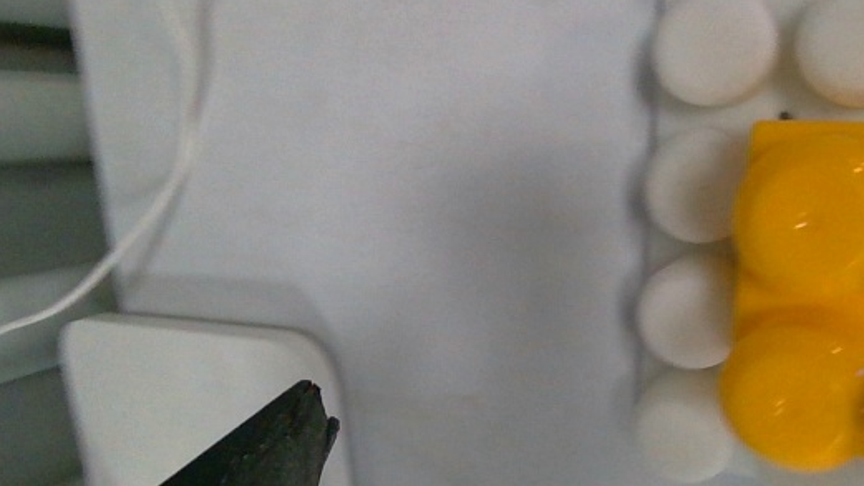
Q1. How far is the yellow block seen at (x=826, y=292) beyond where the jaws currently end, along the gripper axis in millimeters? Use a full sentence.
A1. The along-axis distance from the fingertips to the yellow block seen at (x=826, y=292) works out to 21 millimeters.

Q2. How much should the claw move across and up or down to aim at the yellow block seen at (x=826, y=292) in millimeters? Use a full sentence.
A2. To center the yellow block seen at (x=826, y=292) on the tool axis, the gripper moves 43 millimeters right and 7 millimeters up.

